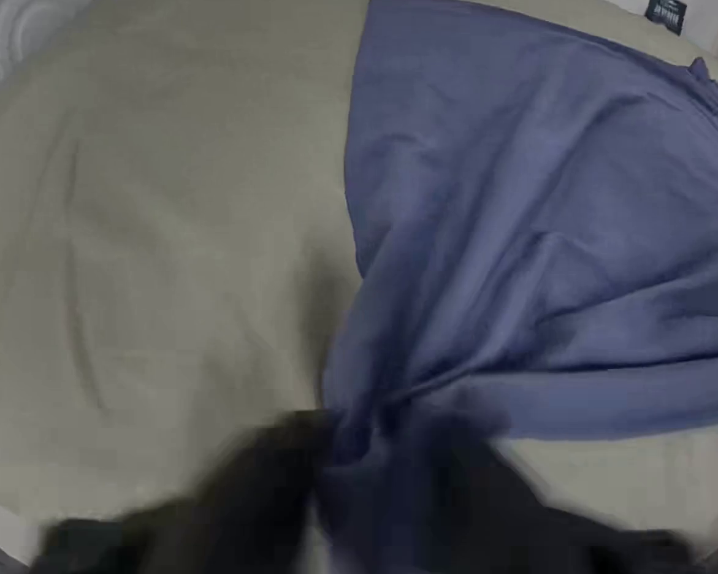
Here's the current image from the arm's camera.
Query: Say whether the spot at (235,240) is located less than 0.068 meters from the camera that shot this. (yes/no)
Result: no
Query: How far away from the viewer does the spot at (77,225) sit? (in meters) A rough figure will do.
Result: It's roughly 0.16 meters from the lens.
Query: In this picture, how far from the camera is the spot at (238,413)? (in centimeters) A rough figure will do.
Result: The depth is 13 centimeters.
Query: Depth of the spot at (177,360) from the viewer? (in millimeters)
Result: Looks like 133 millimeters.
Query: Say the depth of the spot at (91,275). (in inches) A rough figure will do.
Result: Roughly 6 inches from the viewpoint.
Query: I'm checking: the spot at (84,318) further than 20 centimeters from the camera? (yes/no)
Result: no
